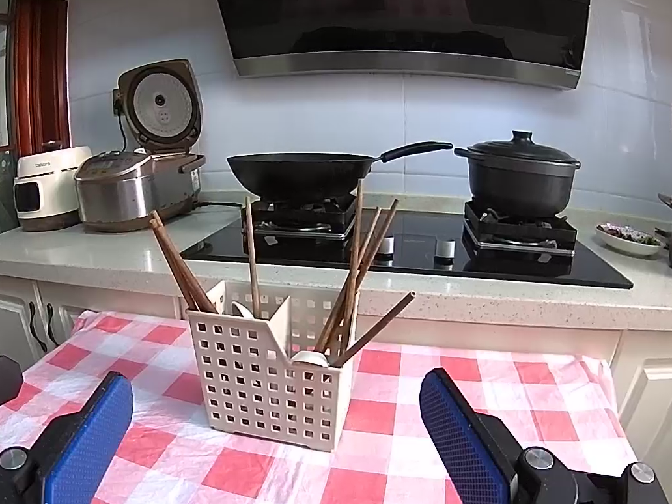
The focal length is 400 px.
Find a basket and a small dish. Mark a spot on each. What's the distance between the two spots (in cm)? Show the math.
Basket: pixel (254, 393), depth: about 37.8 cm
Small dish: pixel (608, 232), depth: about 70.8 cm
Offset in the image plane: about 83.3 cm
Depth offset = 70.8 - 37.8 = 33.0 cm
Distance = sqrt(offset in the image plane^2 + depth offset^2) = sqrt(83.3^2 + 33.0^2) = 89.6 cm
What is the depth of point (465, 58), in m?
0.790
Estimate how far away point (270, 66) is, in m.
0.945
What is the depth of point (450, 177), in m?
1.001
